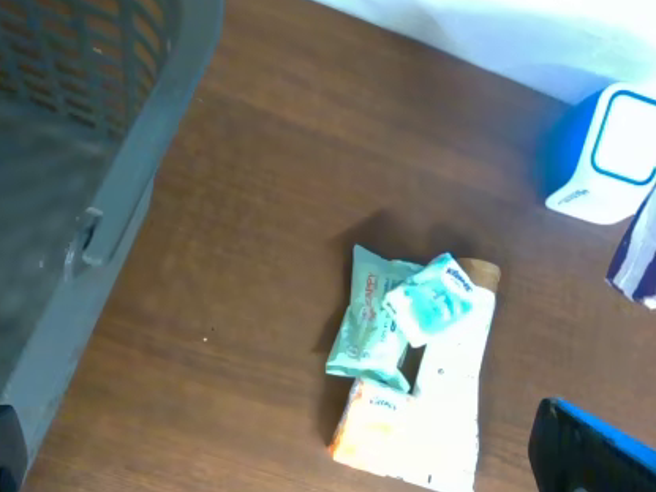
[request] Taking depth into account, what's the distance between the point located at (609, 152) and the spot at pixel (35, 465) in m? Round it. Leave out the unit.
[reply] 0.61
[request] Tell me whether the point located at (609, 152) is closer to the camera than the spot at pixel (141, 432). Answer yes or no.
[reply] no
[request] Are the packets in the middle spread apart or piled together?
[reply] They are piled together, with some overlapping others.
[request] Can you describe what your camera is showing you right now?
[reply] I'm looking down at a brown wood-look surface with a small pile of packets near the middle, in pale green, turquoise and white, and white with orange. A grey plastic basket with slatted sides is on the left, and a blue and white item sits on the right next to a purple and white one. Dark parts, probably my gripper, show at the lower edges.
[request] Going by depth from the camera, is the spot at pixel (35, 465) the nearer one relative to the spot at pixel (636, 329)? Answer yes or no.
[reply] yes
